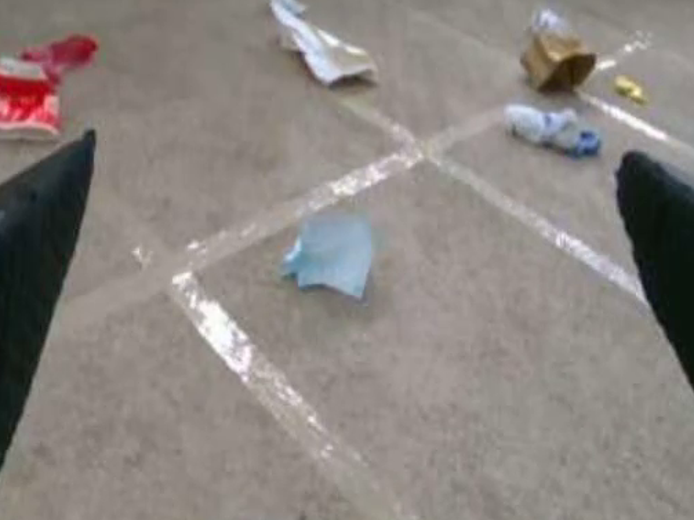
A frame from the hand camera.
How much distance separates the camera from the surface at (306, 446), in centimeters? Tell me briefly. The surface at (306, 446) lies at roughly 71.1 cm from the camera.
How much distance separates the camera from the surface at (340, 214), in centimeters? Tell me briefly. The surface at (340, 214) lies at roughly 103.5 cm from the camera.
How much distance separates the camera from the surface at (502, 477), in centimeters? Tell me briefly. The surface at (502, 477) lies at roughly 73.1 cm from the camera.
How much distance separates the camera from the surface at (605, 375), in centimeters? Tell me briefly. The surface at (605, 375) lies at roughly 87.7 cm from the camera.
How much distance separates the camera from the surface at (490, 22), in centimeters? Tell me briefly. The surface at (490, 22) lies at roughly 187.2 cm from the camera.
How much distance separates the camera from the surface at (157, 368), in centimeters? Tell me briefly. The surface at (157, 368) lies at roughly 74.5 cm from the camera.
